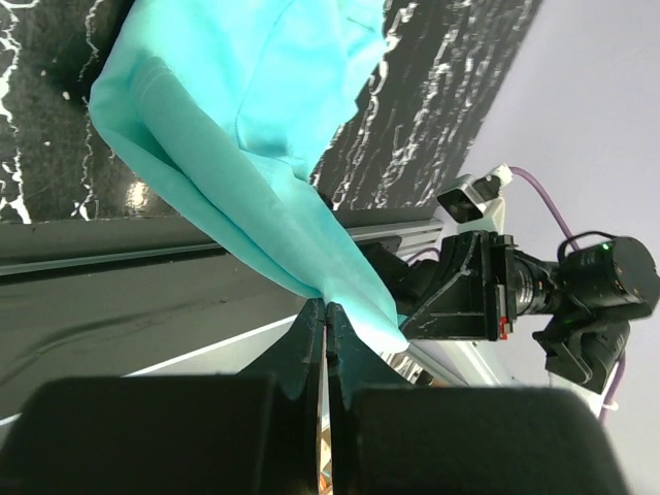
How far off is the spot at (366, 52) from whoever took this picture? Give it in centimetres.
Answer: 34.9
How far off is the spot at (207, 59) from whoever took this picture? Give it in centimetres.
Answer: 25.9
How far off is the spot at (138, 34) from whoever took this picture? Give it in centimetres.
Answer: 22.3
How far off is the spot at (586, 98) from whoever took this picture? Give it in centimetres.
Answer: 69.4
How far off is the spot at (455, 36) from whoever took this picture? Give it in centimetres.
Answer: 51.6
How far off is the spot at (112, 332) from whoever took this picture? Give it in centimetres.
Answer: 33.7
what depth is the spot at (33, 246) at
Give it in centimetres.
Answer: 25.6
